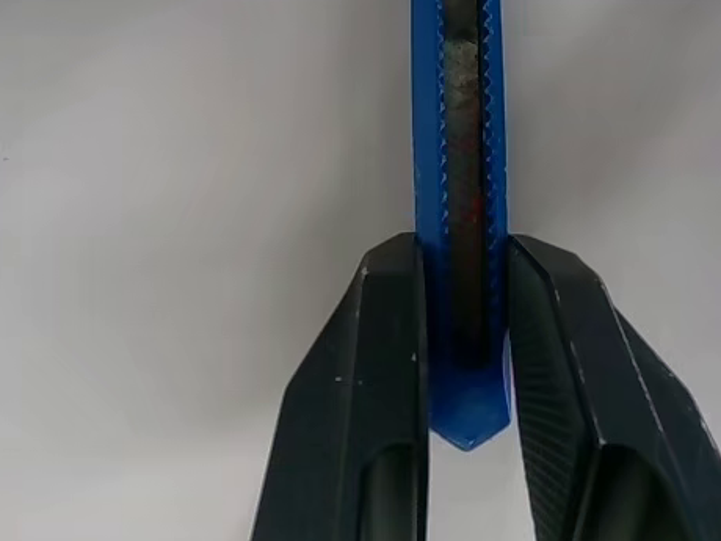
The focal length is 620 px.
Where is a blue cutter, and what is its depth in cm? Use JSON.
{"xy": [458, 118], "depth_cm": 9.4}
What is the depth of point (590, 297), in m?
0.074
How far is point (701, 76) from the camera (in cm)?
11.6
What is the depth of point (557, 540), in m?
0.067
